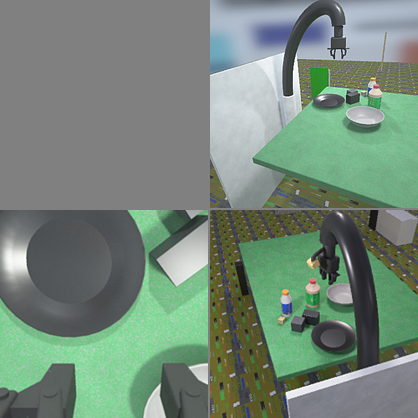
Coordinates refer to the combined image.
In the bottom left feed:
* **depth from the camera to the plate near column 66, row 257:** 359 millimetres.
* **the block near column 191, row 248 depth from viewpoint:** 302 millimetres.
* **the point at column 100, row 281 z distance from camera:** 369 millimetres.
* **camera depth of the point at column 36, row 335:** 403 millimetres.
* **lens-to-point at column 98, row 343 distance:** 406 millimetres.
